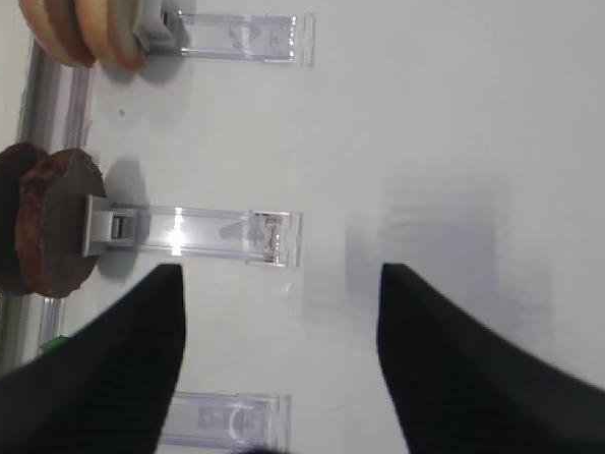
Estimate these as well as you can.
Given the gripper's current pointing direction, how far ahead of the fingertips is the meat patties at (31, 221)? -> 13.7 cm
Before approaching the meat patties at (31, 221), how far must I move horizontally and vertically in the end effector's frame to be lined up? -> left: 13.2 cm, then down: 4.2 cm
